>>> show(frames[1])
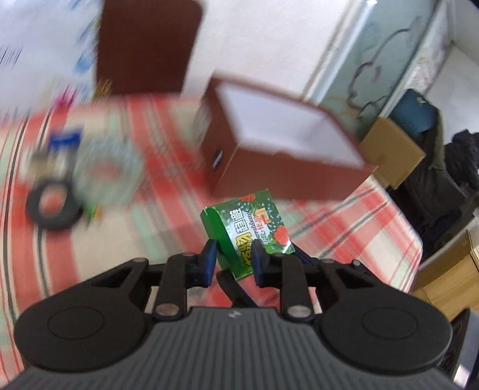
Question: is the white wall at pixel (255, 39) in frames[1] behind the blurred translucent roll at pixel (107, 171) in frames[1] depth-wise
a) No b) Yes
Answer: b)

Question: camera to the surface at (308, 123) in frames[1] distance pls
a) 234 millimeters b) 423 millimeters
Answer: b)

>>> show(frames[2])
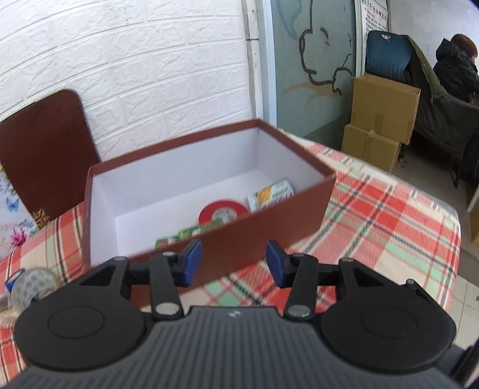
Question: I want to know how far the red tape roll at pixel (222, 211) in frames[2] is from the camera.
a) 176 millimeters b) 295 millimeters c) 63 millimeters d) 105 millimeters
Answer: b)

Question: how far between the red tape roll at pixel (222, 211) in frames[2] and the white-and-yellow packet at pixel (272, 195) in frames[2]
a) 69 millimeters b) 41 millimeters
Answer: a)

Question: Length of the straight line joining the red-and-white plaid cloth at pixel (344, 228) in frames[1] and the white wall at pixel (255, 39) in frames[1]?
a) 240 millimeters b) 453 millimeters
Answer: b)

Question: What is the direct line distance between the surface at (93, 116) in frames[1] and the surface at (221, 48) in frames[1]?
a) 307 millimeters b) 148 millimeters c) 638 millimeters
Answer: a)

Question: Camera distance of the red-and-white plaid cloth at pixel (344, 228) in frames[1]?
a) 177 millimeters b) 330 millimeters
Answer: b)

